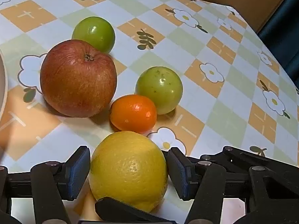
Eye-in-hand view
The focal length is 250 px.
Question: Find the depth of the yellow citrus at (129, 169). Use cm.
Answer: 14.0 centimetres

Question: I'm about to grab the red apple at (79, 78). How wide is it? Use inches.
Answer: 2.5 inches

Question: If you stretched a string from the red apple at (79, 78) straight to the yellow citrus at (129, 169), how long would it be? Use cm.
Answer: 7.8 centimetres

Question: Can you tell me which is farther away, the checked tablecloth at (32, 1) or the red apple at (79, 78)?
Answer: the checked tablecloth

